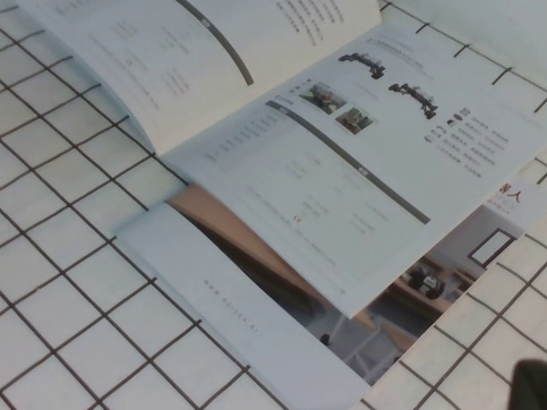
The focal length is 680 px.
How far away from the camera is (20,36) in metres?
0.646

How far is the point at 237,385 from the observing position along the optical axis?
1.449ft

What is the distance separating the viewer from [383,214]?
536 mm

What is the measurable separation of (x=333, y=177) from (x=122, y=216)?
169mm

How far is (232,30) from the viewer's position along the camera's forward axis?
62.0 cm

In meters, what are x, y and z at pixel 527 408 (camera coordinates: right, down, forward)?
(0.039, 0.031, 0.104)

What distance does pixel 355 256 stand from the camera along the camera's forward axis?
1.668 ft

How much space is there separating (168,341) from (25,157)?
0.205 m

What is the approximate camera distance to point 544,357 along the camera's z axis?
0.473 meters

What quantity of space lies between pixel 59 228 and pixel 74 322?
3.24 inches

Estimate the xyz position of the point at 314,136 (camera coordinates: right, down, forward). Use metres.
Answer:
(0.035, -0.058, 0.583)

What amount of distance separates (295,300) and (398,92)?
245mm

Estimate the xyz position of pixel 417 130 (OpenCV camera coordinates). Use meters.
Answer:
(0.125, -0.065, 0.599)

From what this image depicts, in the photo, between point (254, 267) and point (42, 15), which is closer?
point (254, 267)

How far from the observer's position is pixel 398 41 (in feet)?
2.232

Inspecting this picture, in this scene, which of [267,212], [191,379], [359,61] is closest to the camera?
[191,379]

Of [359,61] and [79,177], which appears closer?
[79,177]

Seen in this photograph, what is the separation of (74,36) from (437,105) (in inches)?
12.71

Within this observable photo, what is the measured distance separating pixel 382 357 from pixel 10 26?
1.505 feet

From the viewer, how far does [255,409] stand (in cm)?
43.3

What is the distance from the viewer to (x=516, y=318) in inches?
19.31

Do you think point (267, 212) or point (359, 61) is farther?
point (359, 61)

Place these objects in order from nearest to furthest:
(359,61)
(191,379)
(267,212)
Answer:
(191,379) → (267,212) → (359,61)
